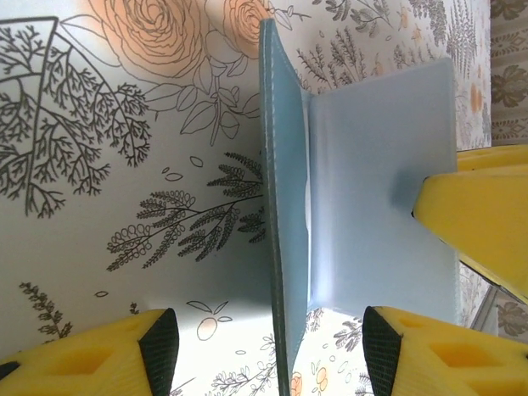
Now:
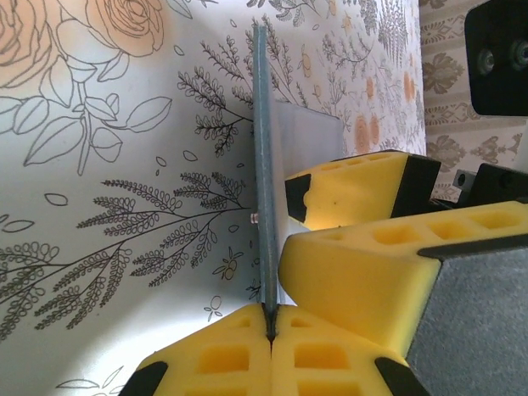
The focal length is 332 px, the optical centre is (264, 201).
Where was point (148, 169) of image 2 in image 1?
[255, 148]
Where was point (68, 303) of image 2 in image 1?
[197, 242]
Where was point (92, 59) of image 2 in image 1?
[224, 60]
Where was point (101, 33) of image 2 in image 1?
[231, 40]
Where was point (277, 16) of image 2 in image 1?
[356, 28]
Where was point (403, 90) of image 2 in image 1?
[470, 101]
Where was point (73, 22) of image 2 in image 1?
[215, 32]
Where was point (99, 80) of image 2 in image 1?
[228, 75]
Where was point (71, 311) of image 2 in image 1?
[199, 248]
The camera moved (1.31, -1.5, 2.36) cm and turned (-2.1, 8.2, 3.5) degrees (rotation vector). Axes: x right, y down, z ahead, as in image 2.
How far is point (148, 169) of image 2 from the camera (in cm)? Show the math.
In image 1: (255, 148)
Lens distortion: small
Corrected for the turn = (255, 148) rotated by (2.1, -8.2, -3.5) degrees = (203, 137)
Shift in x = 203 − 148 = 55 px
Pixels from centre = 203 − 264 = -61 px
Depth = (focal length × move right − pixels from centre × move ahead) ÷ shift = (332 × 1.31 − (-61) × 2.36) ÷ 55 = (434.92 − (-143.96)) ÷ 55 = 578.88 ÷ 55 = 10.5 cm
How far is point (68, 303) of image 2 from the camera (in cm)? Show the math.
In image 1: (197, 242)
Lens distortion: small
Corrected for the turn = (197, 242) rotated by (2.1, -8.2, -3.5) degrees = (149, 237)
Shift in x = 149 − 68 = 81 px
Pixels from centre = 149 − 264 = -115 px
Depth = (focal length × move right − pixels from centre × move ahead) ÷ shift = (332 × 1.31 − (-115) × 2.36) ÷ 81 = (434.92 − (-271.4)) ÷ 81 = 706.32 ÷ 81 = 8.7 cm
